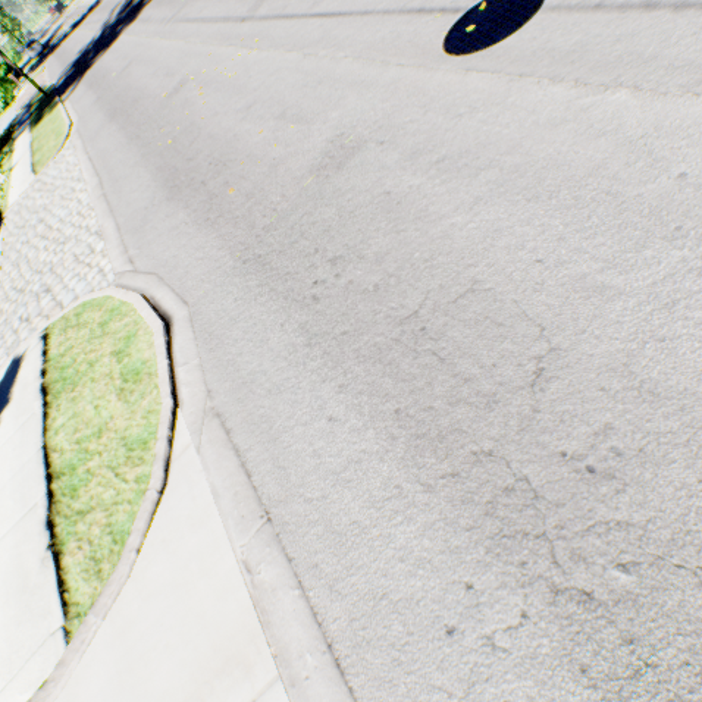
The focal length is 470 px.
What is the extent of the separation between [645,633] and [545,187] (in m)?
2.96

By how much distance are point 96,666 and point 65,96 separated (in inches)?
1059

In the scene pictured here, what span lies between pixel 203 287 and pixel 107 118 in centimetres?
1168

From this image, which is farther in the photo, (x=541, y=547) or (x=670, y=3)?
(x=670, y=3)

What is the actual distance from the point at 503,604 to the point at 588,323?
1.70 meters

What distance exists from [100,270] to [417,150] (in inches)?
229

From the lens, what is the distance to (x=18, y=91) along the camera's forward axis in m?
42.1

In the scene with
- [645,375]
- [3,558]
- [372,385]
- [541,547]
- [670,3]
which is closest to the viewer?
[541,547]

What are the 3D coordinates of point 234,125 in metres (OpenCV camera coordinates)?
(-2.03, -3.89, 7.87)

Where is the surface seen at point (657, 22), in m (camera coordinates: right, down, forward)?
(2.53, -2.73, 4.02)

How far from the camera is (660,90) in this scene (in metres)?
3.65

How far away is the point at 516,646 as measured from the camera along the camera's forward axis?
239 centimetres

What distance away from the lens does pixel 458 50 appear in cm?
538

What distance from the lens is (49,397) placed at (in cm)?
618

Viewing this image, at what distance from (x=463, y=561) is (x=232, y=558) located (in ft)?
5.64

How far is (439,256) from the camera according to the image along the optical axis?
394 cm

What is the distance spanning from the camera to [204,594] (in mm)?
3416

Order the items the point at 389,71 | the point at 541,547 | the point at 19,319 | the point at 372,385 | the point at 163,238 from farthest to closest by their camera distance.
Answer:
the point at 19,319, the point at 163,238, the point at 389,71, the point at 372,385, the point at 541,547

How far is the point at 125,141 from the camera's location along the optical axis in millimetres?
11230

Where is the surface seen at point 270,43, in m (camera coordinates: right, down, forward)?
(-1.62, -6.13, 9.09)

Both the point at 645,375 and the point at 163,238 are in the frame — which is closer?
the point at 645,375

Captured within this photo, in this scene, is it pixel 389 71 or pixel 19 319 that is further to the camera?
pixel 19 319

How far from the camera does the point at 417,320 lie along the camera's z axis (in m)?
3.71
